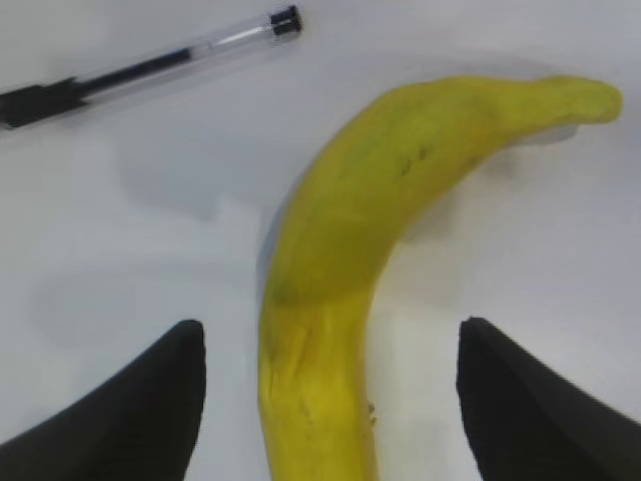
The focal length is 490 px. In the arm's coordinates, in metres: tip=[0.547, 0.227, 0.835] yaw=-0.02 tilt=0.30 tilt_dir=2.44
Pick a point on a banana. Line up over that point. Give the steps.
Banana: at (350, 242)
Spot straight below the gripper: (346, 322)
Offset right in the image: about 0.001 m
Offset up in the image: about 0.024 m
Image right, in the arm's axes = (cos(yaw), sin(yaw)) = (cos(-0.02), sin(-0.02)) = (1.000, -0.020)
Image up, in the arm's axes = (-sin(yaw), cos(yaw)) = (0.020, 1.000)
Move = offset right * image right + offset up * image up = 0.001 * (1.000, -0.020) + 0.024 * (0.020, 1.000) = (0.001, 0.024) m
Goal = tip + move = (0.547, 0.227) + (0.001, 0.024) = (0.548, 0.251) m
Distance to move = sqrt(0.001^2 + 0.024^2) = 0.024 m
Lined up to begin with (within 0.02 m)? 0.024 >= 0.02, so no
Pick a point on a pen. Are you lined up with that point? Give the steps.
Pen: at (149, 64)
Spot straight below the gripper: (346, 322)
Offset right in the image: about -0.078 m
Offset up in the image: about 0.076 m
Image right, in the arm's axes = (cos(yaw), sin(yaw)) = (cos(-0.02), sin(-0.02)) = (1.000, -0.020)
Image up, in the arm's axes = (-sin(yaw), cos(yaw)) = (0.020, 1.000)
Move = offset right * image right + offset up * image up = -0.078 * (1.000, -0.020) + 0.076 * (0.020, 1.000) = (-0.076, 0.078) m
Goal = tip + move = (0.547, 0.227) + (-0.076, 0.078) = (0.471, 0.305) m
Distance to move = sqrt((-0.076)^2 + 0.078^2) = 0.109 m
Lined up (within 0.02 m)? 0.109 >= 0.02, so no
